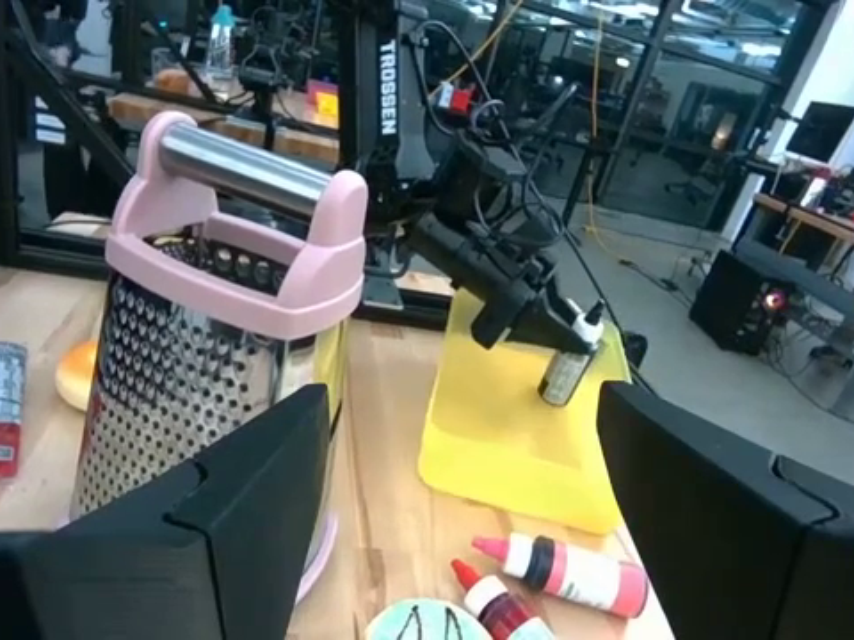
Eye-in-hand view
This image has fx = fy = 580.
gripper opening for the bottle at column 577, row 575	3.4cm
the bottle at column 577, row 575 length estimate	12.0cm
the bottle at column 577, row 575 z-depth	38.7cm
